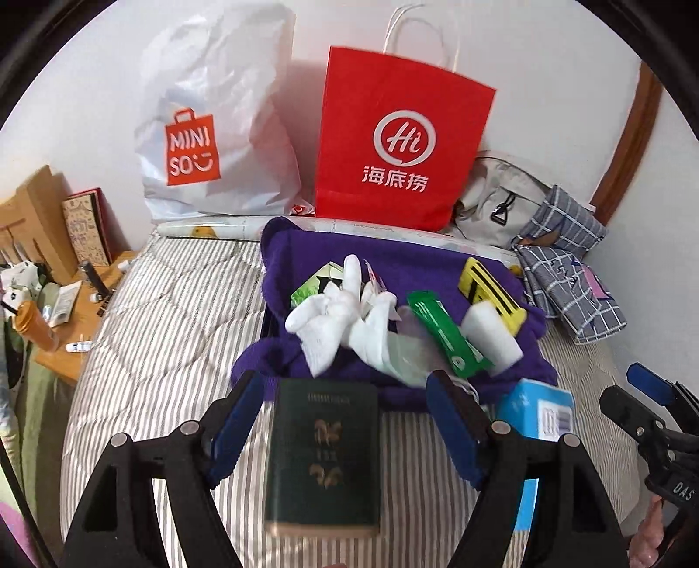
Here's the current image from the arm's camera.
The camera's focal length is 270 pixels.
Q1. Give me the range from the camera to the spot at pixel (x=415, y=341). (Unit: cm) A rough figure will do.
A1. 28 cm.

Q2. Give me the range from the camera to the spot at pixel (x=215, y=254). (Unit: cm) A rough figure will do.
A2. 35 cm.

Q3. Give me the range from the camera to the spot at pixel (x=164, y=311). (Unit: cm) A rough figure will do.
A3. 28 cm.

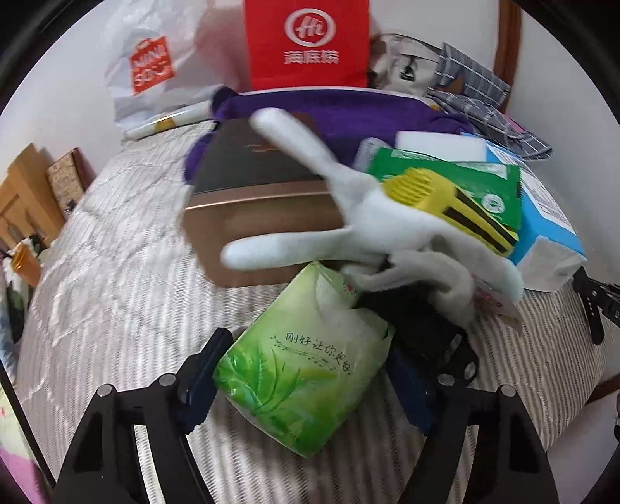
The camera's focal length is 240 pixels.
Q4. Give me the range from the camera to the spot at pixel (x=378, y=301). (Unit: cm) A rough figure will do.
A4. 9 cm.

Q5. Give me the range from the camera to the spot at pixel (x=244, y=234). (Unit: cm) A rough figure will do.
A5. 11 cm.

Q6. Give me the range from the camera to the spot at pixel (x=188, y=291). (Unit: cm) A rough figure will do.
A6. 14 cm.

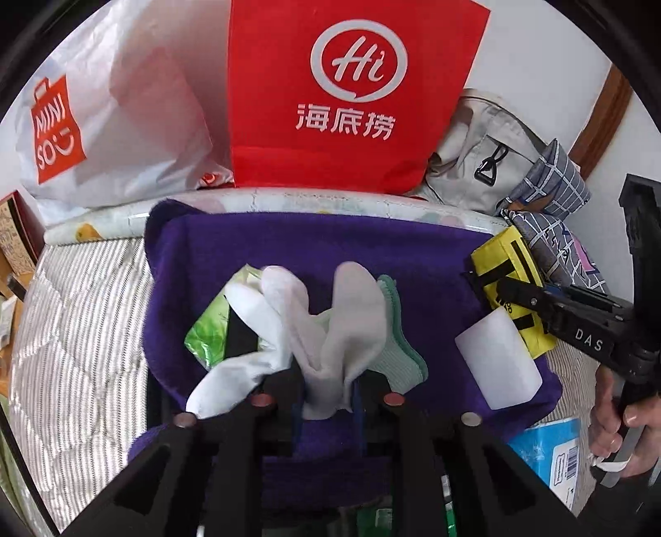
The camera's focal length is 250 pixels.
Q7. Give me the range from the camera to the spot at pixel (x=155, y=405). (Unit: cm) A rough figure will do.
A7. 11 cm.

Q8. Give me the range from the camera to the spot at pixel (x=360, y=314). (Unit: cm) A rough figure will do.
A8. 11 cm.

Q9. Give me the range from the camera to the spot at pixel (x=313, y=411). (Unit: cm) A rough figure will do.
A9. 10 cm.

